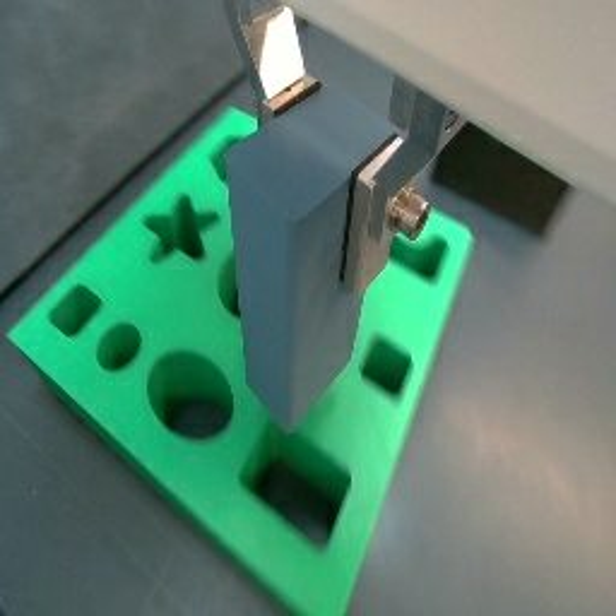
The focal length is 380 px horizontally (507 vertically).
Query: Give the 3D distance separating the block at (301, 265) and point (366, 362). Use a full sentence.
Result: As the crow flies, the block at (301, 265) to point (366, 362) is 15.5cm.
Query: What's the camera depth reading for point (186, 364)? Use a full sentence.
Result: In this image, the depth of point (186, 364) is roughly 23.8cm.
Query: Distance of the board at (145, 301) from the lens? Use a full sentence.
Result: From where the picture was taken, the board at (145, 301) is about 24.6cm away.
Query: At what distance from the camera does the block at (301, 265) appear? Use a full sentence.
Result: From the lens, the block at (301, 265) is about 11.6cm away.
